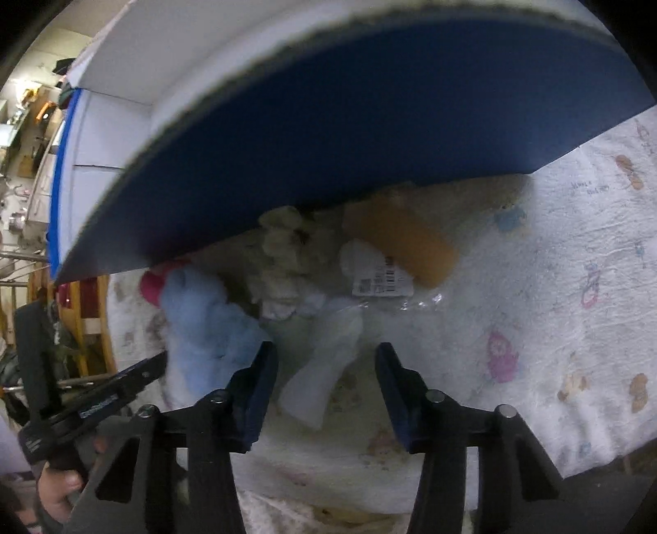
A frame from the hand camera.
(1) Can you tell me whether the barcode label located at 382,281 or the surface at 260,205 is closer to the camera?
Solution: surface at 260,205
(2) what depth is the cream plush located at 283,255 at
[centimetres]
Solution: 12
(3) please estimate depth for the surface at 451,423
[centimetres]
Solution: 6
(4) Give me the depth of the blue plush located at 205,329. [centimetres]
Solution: 12
